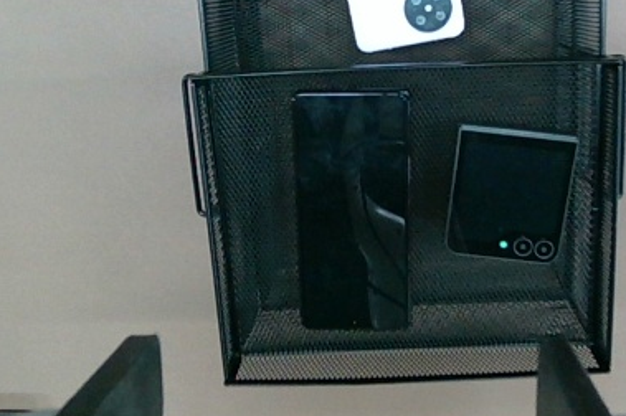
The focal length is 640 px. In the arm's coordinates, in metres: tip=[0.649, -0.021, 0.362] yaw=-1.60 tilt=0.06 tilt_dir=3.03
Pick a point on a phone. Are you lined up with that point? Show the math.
Phone: at (350, 134)
Spot straight below the gripper: (377, 153)
Error right in the picture ≈ -0.015 m
Error up in the picture ≈ 0.013 m
Picture right, in the arm's axes = (cos(yaw), sin(yaw)) = (cos(-1.60), sin(-1.60)) = (-0.029, -1.000)
Picture up, in the arm's axes = (-sin(yaw), cos(yaw)) = (1.000, -0.029)
Move = error right × picture right + error up × picture up = -0.015 × (-0.029, -1.000) + 0.013 × (1.000, -0.029) = (0.013, 0.015) m
Goal = tip + move = (0.649, -0.021) + (0.013, 0.015) = (0.662, -0.006) m
Distance to move = √(0.013² + 0.015²) = 0.01985 m
Lined up (within 0.02 m)? 0.01985 < 0.02, so yes
